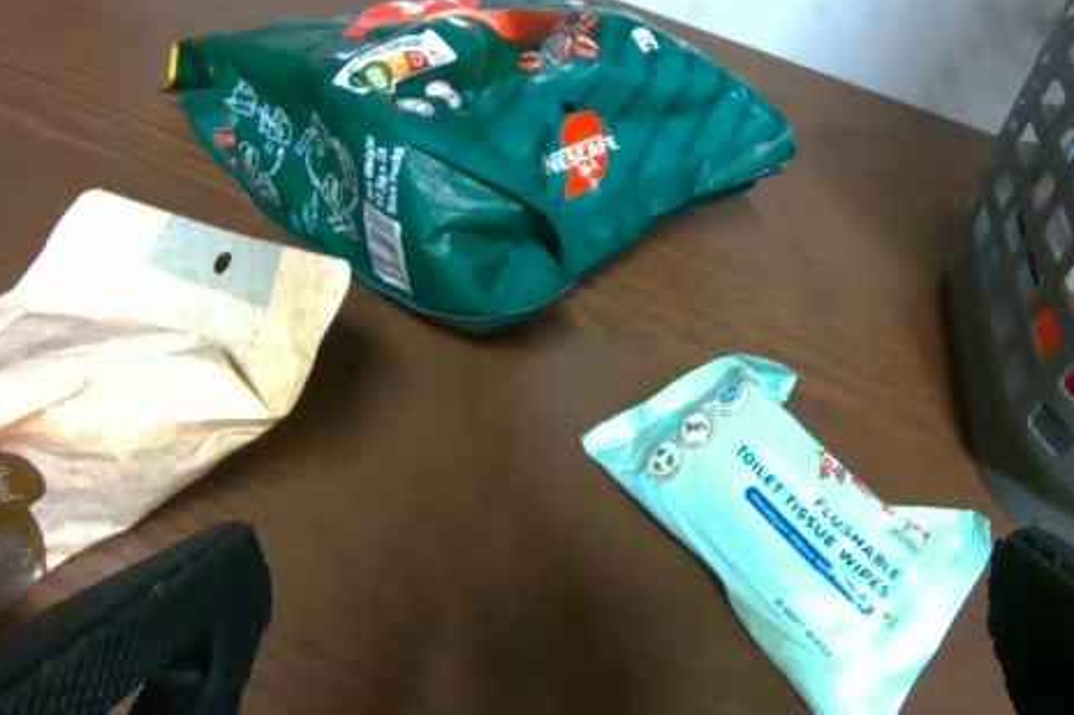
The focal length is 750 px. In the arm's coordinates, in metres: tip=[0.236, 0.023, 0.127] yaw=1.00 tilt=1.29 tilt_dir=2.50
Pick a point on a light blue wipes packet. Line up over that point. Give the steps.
Light blue wipes packet: pixel (848, 572)
Going straight down, the gripper lands: below the image
Offset right in the image ≈ 0.094 m
Offset up in the image ≈ 0.061 m
Image right, in the arm's axes = (cos(yaw), sin(yaw)) = (cos(1.00), sin(1.00)) = (0.540, 0.841)
Image up, in the arm's axes = (-sin(yaw), cos(yaw)) = (-0.841, 0.540)
Move = offset right × image right + offset up × image up = 0.094 × (0.540, 0.841) + 0.061 × (-0.841, 0.540) = (-0.001, 0.112) m
Goal = tip + move = (0.236, 0.023) + (-0.001, 0.112) = (0.235, 0.135) m
Distance to move = √((-0.001)² + 0.112²) = 0.112 m
Already lined up (within 0.02 m)? 0.112 ≥ 0.02, so no
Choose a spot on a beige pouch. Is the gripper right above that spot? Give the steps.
Beige pouch: pixel (82, 392)
Going straight down, the gripper lands: below the image
Offset right in the image ≈ -0.120 m
Offset up in the image ≈ 0.076 m
Image right, in the arm's axes = (cos(yaw), sin(yaw)) = (cos(1.00), sin(1.00)) = (0.540, 0.841)
Image up, in the arm's axes = (-sin(yaw), cos(yaw)) = (-0.841, 0.540)
Move = offset right × image right + offset up × image up = -0.120 × (0.540, 0.841) + 0.076 × (-0.841, 0.540) = (-0.129, -0.060) m
Goal = tip + move = (0.236, 0.023) + (-0.129, -0.060) = (0.107, -0.037) m
Distance to move = √((-0.129)² + (-0.060)²) = 0.142 m
Lined up (within 0.02 m)? 0.142 ≥ 0.02, so no
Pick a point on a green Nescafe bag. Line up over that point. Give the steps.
Green Nescafe bag: pixel (468, 135)
Going straight down, the gripper lands: below the image
Offset right in the image ≈ -0.043 m
Offset up in the image ≈ 0.195 m
Image right, in the arm's axes = (cos(yaw), sin(yaw)) = (cos(1.00), sin(1.00)) = (0.540, 0.841)
Image up, in the arm's axes = (-sin(yaw), cos(yaw)) = (-0.841, 0.540)
Move = offset right × image right + offset up × image up = -0.043 × (0.540, 0.841) + 0.195 × (-0.841, 0.540) = (-0.187, 0.069) m
Goal = tip + move = (0.236, 0.023) + (-0.187, 0.069) = (0.049, 0.092) m
Distance to move = √((-0.187)² + 0.069²) = 0.199 m
Already lined up (within 0.02 m)? 0.199 ≥ 0.02, so no
